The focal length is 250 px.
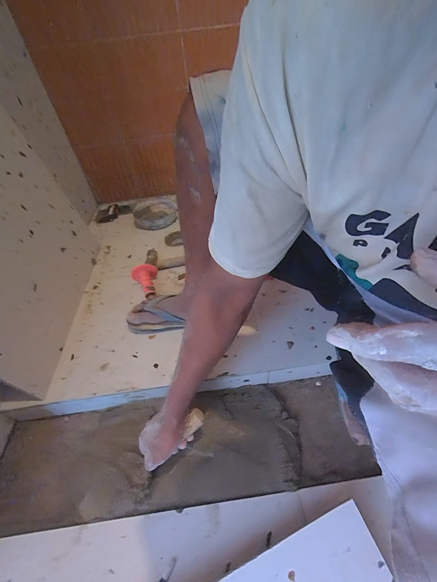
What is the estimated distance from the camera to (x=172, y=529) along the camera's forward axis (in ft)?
1.415

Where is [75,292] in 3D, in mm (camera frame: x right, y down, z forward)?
(-447, 6, 772)

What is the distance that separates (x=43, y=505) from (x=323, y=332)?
0.685 meters

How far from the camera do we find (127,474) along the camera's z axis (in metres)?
0.488

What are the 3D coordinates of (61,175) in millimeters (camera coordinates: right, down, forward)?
(-668, -494, 1056)

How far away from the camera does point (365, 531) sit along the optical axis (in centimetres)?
37.0

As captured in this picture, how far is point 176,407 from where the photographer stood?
16.11 inches

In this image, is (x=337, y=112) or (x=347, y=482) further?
(x=347, y=482)

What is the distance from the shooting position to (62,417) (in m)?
0.596

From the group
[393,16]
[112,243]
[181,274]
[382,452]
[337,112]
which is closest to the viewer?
[393,16]

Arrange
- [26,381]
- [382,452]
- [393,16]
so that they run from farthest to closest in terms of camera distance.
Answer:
1. [26,381]
2. [382,452]
3. [393,16]

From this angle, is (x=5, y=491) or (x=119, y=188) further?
(x=119, y=188)

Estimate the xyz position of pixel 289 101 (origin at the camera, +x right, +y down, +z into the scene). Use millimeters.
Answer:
(44, -116, 151)

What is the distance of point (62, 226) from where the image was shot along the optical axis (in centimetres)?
79.0

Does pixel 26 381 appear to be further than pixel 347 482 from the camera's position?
Yes

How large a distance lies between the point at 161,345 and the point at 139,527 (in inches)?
13.33

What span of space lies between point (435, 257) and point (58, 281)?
2.690 ft

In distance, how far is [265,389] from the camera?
1.964 ft

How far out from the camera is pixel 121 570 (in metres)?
0.401

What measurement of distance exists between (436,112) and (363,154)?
3.6 centimetres

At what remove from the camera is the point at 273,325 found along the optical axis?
0.642 meters

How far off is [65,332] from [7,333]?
156 mm

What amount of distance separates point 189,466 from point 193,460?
0.012 m
